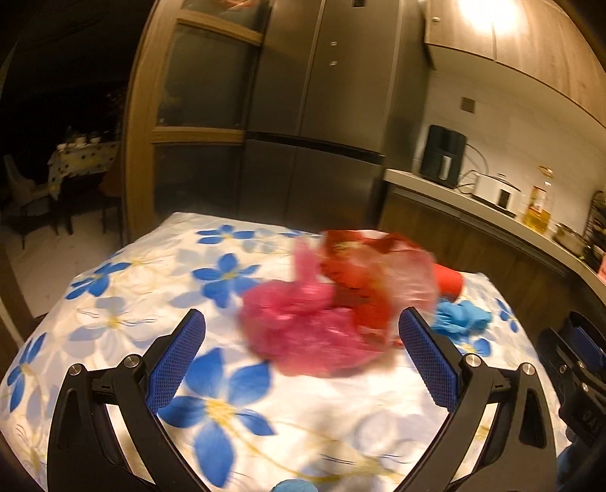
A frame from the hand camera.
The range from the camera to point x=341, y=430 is 0.136 m.
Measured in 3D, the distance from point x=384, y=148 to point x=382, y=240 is 0.700 m.
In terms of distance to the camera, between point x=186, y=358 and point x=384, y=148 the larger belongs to point x=384, y=148.
